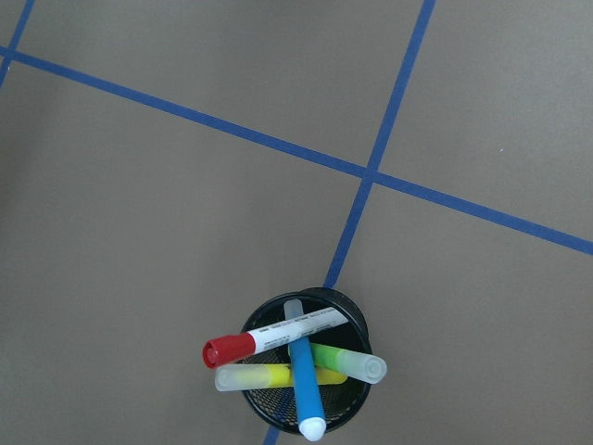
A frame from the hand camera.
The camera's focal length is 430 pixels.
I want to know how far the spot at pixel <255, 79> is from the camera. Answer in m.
0.378 m.
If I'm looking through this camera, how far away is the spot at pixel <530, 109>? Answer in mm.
346 mm.
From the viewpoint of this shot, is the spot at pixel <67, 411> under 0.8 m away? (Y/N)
Y.
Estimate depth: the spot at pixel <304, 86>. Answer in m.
0.371 m.
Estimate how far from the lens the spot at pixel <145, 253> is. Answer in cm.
36.9 cm.
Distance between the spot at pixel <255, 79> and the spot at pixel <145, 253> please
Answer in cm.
18.0 cm.
